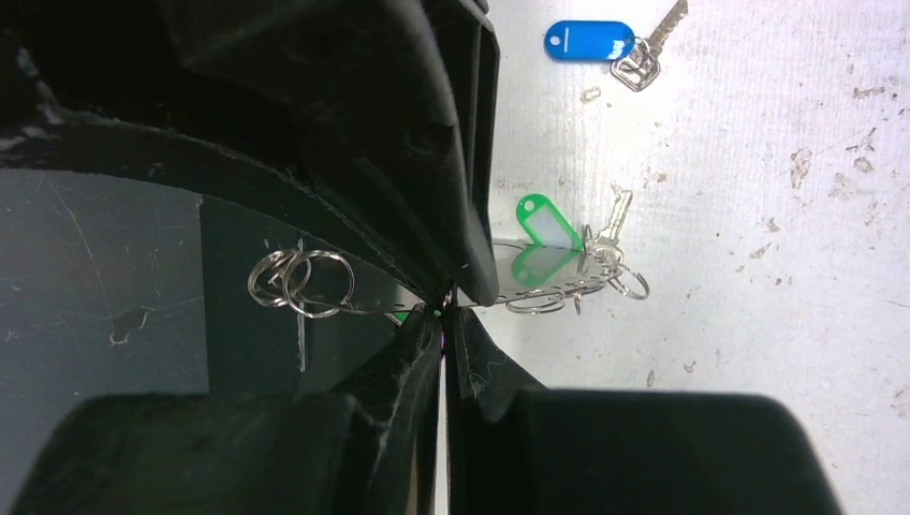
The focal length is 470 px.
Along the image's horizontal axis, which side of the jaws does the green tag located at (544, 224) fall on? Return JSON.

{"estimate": "right"}

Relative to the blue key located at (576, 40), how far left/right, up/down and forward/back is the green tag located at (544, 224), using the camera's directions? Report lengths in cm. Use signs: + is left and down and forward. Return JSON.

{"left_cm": 1, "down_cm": 10, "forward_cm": 2}

